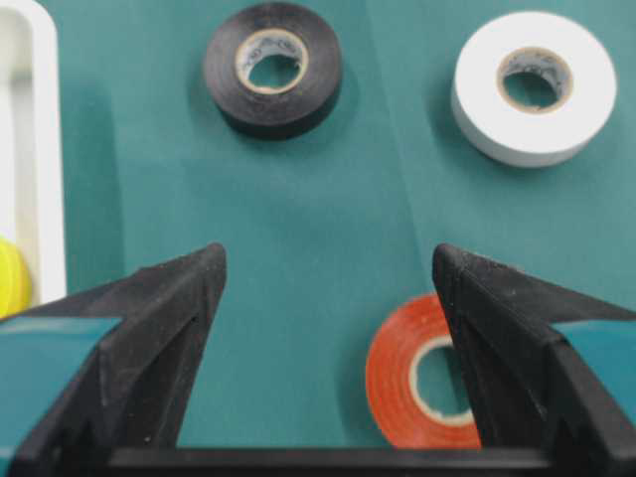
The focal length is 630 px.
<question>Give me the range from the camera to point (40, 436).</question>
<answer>0.090 m</answer>
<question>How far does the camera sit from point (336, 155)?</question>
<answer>0.319 m</answer>
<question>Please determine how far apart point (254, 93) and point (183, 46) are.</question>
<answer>0.062 m</answer>
